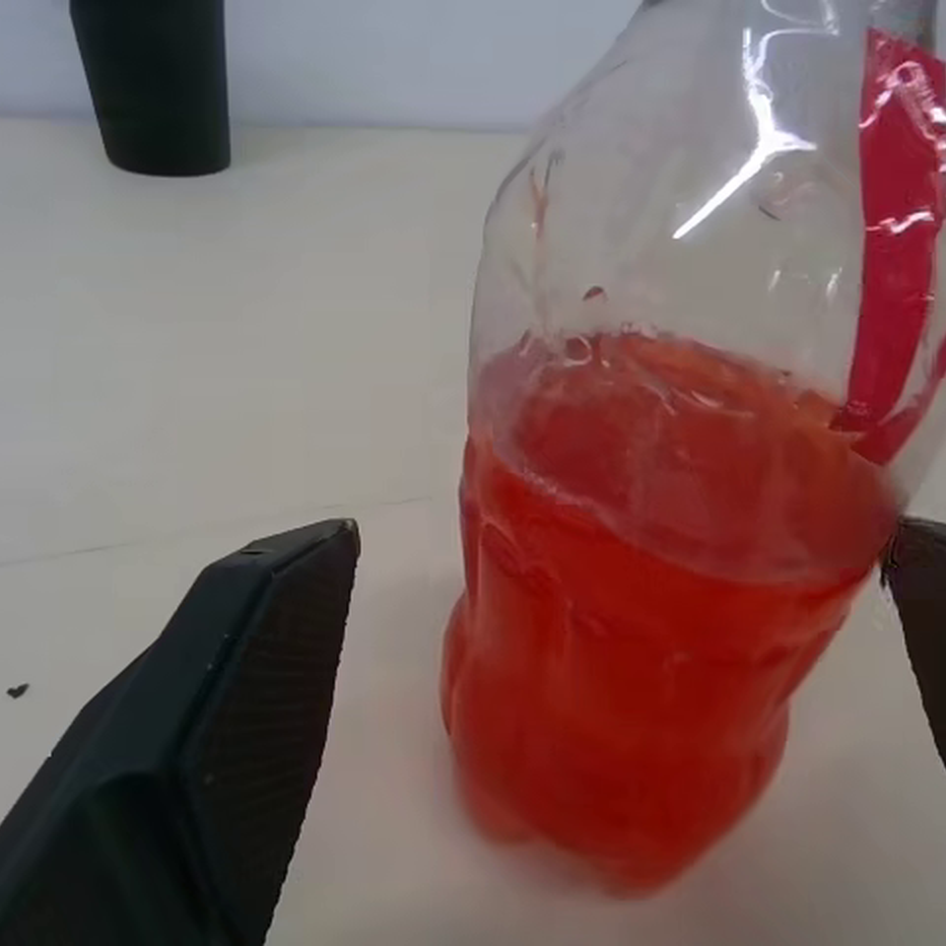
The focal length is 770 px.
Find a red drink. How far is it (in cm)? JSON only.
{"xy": [627, 684], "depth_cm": 10.0}
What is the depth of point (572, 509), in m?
0.093
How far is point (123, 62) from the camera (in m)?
0.350
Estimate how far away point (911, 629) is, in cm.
9.4
